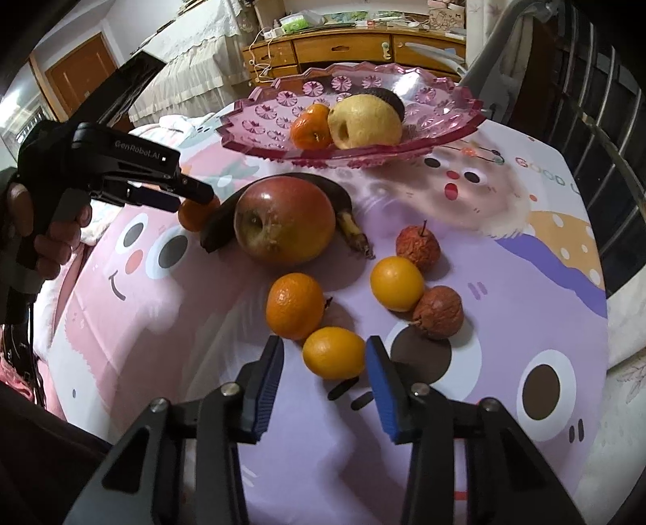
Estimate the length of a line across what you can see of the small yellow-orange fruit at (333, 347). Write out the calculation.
Physical span ≈ 3.0 cm
Endpoints: (332, 380), (334, 326)
Span in the image = √((334 - 332)² + (380 - 326)²) = 54 px
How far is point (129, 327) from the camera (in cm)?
18.8
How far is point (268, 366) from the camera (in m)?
0.088
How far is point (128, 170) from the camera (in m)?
0.119
